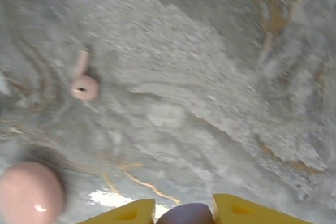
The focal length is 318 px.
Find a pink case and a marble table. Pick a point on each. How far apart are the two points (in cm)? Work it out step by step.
Pink case: at (31, 195), depth ≈ 20.7 cm
Marble table: at (285, 19), depth ≈ 16.7 cm
Offset across the image ≈ 18.7 cm
Depth offset = 20.7 − 16.7 = 4.0 cm
Distance = √(offset across the image² + depth offset²) = √(18.7² + 4.0²) = 19.1 cm
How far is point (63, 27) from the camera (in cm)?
21.0
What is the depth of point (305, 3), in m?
0.16
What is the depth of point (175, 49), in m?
0.19
